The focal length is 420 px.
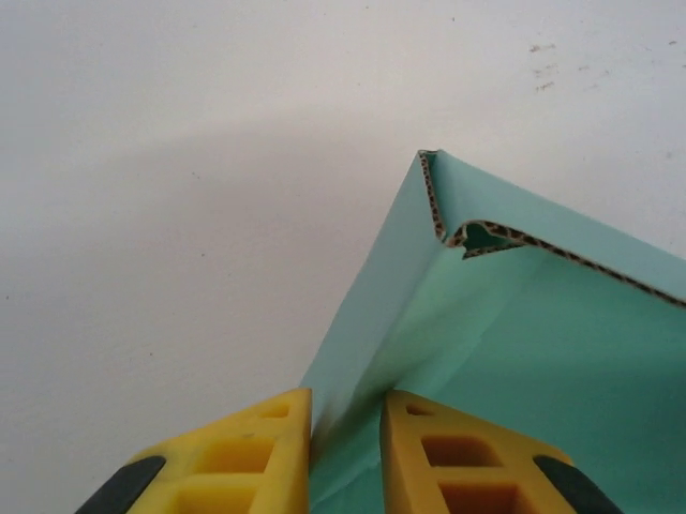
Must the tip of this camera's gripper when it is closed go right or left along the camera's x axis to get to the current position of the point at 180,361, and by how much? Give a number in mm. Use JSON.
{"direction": "left", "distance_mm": 55}

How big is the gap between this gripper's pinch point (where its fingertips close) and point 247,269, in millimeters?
81

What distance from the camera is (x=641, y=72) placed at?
10.59 inches

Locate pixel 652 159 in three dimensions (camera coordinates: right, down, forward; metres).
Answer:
(0.180, -0.056, 0.239)

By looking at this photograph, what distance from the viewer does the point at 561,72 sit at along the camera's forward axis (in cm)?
25.0

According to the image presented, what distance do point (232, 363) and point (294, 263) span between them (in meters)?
0.044

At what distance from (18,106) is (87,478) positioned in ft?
0.457

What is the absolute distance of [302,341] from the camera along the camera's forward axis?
6.03 inches

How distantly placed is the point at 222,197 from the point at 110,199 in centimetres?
4.1

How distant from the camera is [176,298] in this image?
0.487ft

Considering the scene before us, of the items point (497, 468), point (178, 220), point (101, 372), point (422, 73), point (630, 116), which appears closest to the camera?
point (497, 468)

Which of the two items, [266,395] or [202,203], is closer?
[266,395]

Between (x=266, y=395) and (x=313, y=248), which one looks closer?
(x=266, y=395)

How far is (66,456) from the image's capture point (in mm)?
124

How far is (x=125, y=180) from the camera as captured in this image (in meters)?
0.161

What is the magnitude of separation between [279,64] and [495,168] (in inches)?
4.62

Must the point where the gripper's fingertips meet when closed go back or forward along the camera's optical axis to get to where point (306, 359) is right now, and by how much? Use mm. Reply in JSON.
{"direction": "forward", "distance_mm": 58}

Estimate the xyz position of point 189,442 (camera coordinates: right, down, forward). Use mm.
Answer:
(-24, 30, 68)

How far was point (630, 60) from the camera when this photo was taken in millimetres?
271

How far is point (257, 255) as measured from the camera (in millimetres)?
162

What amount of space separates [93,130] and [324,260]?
105mm

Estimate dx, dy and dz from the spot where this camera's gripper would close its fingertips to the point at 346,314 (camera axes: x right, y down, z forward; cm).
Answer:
(0.1, -1.3, 6.2)

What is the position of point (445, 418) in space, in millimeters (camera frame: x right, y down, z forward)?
(19, 29, 76)

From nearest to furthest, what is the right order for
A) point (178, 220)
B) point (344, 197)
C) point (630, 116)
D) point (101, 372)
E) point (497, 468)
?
point (497, 468) < point (101, 372) < point (178, 220) < point (344, 197) < point (630, 116)

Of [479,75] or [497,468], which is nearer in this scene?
[497,468]

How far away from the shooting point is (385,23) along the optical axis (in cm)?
23.0

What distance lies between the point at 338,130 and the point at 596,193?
139 millimetres
